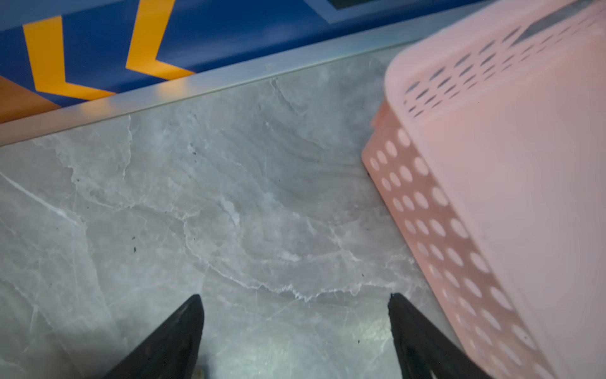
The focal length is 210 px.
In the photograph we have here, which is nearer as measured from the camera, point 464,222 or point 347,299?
point 464,222

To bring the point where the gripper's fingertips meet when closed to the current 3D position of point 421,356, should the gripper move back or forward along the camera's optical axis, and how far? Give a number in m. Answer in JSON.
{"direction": "back", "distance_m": 0.023}

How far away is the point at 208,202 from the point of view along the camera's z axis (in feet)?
0.561

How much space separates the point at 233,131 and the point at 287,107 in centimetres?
5.0

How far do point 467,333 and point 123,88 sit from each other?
1.109 ft

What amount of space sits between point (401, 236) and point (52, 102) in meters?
0.344

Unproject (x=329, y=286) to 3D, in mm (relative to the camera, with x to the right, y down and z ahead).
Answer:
(25, 69, 156)

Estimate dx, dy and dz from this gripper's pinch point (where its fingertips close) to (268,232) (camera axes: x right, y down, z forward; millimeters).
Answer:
(-23, -16, 70)

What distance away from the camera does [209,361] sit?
0.150 m

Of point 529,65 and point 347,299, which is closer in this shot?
point 347,299

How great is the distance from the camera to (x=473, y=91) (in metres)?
0.166

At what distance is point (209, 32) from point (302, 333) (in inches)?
9.47

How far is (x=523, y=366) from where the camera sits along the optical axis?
0.093 metres

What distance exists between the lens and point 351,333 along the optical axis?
150 millimetres

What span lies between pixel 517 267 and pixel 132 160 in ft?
1.011

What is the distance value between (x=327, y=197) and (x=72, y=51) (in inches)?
9.32

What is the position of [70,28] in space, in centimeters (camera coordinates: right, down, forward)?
(-17.0, -11.0, 15.9)

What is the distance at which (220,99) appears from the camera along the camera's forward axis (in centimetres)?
18.8

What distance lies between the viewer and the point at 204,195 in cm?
17.2

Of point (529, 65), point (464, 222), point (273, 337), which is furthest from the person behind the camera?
point (529, 65)

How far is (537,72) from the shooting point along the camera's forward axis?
176 millimetres

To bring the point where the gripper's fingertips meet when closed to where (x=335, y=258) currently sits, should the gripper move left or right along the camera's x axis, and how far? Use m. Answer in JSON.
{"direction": "right", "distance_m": 0.028}

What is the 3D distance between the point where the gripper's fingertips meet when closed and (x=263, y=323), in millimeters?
76

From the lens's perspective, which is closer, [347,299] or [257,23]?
[347,299]

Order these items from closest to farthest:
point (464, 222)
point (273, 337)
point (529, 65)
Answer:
1. point (464, 222)
2. point (273, 337)
3. point (529, 65)

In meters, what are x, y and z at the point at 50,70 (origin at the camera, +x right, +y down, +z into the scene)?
(-0.212, -0.092, 0.183)

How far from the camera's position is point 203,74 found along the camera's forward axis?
201 millimetres
